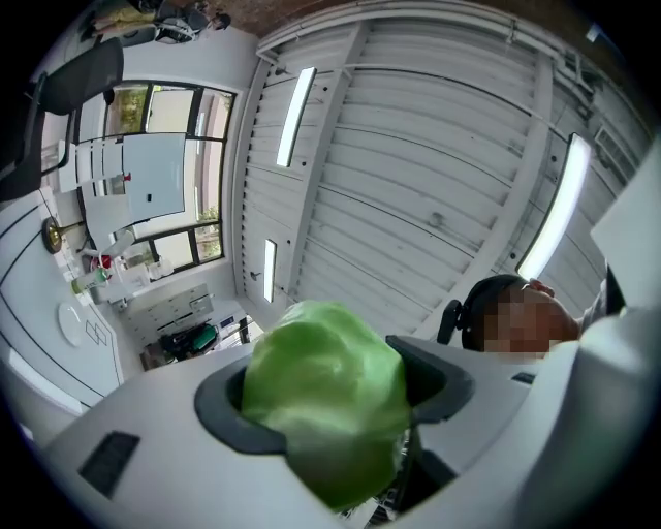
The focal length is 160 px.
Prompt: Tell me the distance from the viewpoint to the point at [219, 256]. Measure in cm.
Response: I'd estimate 332.7 cm.

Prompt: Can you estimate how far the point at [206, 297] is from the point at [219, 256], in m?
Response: I'd say 1.074 m.

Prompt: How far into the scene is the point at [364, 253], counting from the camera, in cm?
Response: Roughly 176.3 cm from the viewpoint.

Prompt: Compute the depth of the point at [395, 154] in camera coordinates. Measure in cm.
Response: Around 124.0 cm.

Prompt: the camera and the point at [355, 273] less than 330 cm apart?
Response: Yes

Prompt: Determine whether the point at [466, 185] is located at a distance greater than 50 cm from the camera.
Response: Yes

